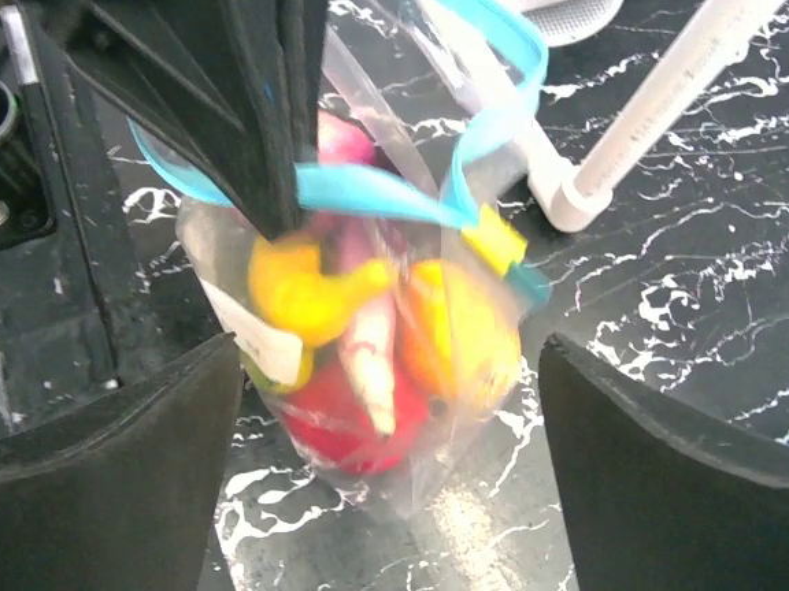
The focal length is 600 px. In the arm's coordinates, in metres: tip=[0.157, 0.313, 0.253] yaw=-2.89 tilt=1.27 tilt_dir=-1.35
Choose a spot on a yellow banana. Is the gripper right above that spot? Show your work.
Yellow banana: at (308, 300)
Where the gripper would land: (353, 447)
Offset right in the image ~ -0.024 m
Offset up in the image ~ 0.038 m
Image right, in the arm's axes = (cos(yaw), sin(yaw)) = (cos(-2.89), sin(-2.89)) = (-0.969, -0.249)
Image up, in the arm's axes = (-sin(yaw), cos(yaw)) = (0.249, -0.969)
Move = offset right * image right + offset up * image up = -0.024 * (-0.969, -0.249) + 0.038 * (0.249, -0.969) = (0.033, -0.031) m
Target = tip + move = (0.157, 0.313) + (0.033, -0.031) = (0.190, 0.282) m
Distance to move = sqrt(0.033**2 + (-0.031)**2) = 0.045 m
Lined up (within 0.02 m)? 0.045 >= 0.02, so no
